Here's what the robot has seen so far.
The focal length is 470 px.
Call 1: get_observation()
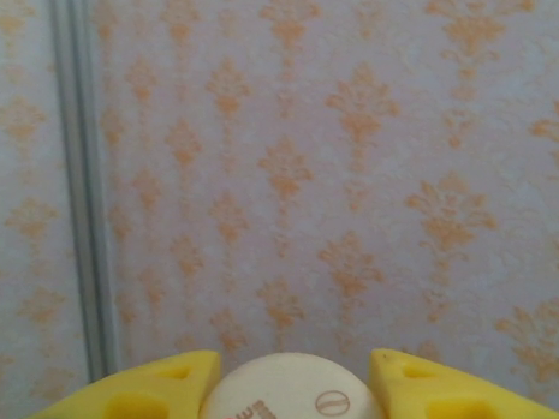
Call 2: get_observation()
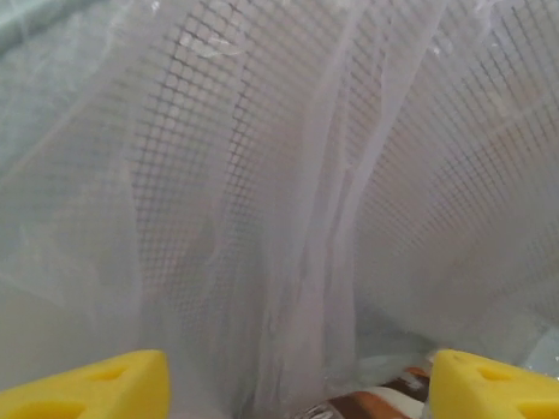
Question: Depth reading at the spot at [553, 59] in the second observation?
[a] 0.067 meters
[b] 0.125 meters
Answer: [b] 0.125 meters

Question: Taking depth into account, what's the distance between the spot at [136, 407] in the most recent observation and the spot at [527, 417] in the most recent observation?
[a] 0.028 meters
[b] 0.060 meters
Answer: [b] 0.060 meters

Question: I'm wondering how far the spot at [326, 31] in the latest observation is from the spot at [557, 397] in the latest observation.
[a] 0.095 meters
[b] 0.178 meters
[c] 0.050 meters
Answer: [a] 0.095 meters

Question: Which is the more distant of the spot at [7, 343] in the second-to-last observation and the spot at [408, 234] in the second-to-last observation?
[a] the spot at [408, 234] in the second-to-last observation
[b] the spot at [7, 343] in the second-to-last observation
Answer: [b] the spot at [7, 343] in the second-to-last observation

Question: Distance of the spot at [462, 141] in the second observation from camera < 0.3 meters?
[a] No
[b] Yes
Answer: [b] Yes

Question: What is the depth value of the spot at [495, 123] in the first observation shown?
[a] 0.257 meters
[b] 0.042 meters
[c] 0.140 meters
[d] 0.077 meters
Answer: [a] 0.257 meters

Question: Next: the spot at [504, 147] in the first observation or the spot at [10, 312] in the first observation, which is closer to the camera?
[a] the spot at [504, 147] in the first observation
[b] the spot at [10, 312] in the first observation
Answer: [a] the spot at [504, 147] in the first observation

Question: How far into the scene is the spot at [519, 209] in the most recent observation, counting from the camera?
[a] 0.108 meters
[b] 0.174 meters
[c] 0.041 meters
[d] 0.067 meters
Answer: [b] 0.174 meters

